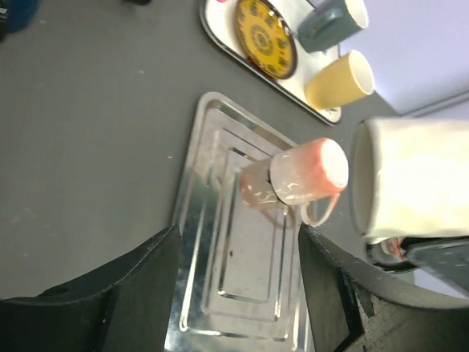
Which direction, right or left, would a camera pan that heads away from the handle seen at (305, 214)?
Left.
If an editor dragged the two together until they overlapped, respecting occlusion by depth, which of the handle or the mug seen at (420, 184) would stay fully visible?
The mug.
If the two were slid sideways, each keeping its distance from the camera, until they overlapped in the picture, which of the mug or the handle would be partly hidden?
The handle.
